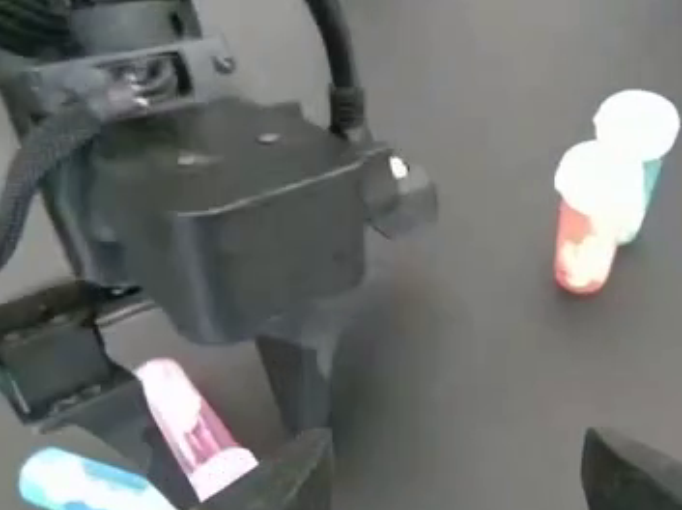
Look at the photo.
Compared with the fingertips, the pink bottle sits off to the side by 7.6cm to the left.
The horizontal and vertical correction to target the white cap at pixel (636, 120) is 7.2cm to the right and 5.3cm up.
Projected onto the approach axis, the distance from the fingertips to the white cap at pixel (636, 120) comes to 13.3cm.
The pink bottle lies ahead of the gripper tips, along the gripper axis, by 9.8cm.
